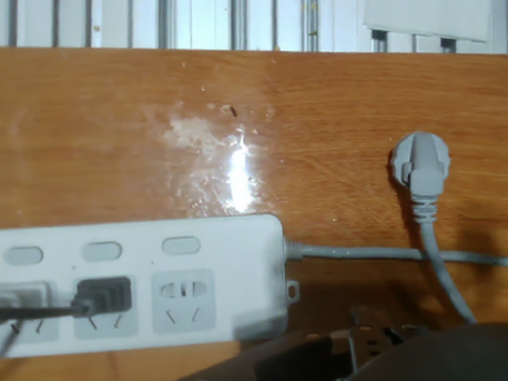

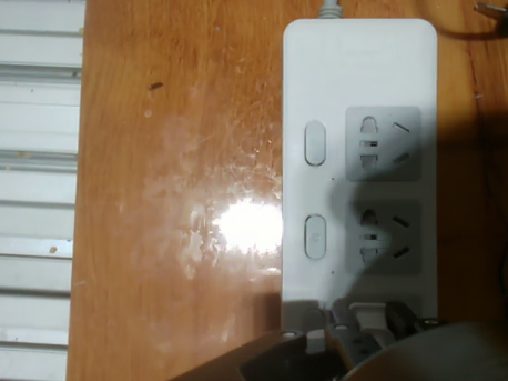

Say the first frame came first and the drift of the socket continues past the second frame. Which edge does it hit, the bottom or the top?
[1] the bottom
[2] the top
[2]
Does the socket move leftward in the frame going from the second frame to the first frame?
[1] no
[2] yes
[2]
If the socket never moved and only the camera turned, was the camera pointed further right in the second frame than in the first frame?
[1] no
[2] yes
[1]
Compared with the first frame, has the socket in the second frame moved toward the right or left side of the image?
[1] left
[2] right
[2]
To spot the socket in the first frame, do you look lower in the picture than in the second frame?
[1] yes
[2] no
[1]
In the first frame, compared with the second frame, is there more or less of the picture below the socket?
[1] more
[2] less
[2]
